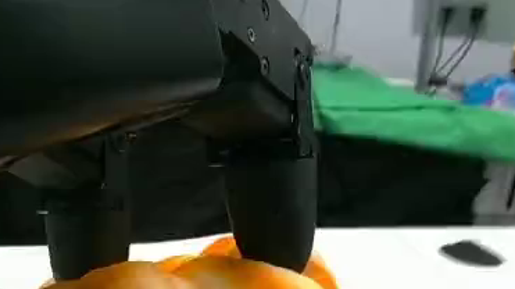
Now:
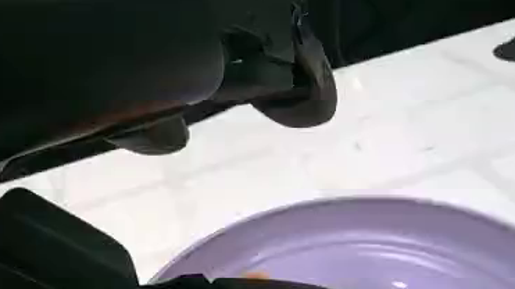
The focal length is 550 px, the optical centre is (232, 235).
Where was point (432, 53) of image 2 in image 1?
[390, 236]
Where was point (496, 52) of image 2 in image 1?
[442, 249]
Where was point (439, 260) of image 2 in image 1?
out of view
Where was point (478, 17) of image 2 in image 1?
[429, 220]
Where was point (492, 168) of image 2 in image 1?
out of view
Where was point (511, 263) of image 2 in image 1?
out of view
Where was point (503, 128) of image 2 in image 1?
out of view
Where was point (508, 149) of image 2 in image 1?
out of view
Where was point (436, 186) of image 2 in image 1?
out of view
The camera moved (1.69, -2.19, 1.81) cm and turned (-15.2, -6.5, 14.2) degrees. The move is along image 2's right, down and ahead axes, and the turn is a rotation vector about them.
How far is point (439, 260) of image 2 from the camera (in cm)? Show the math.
Same point in image 1: out of view, so can't triangulate
Depth ≈ 26.4 cm
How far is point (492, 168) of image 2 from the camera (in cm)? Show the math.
Same point in image 1: out of view, so can't triangulate
Depth ≈ 34.0 cm
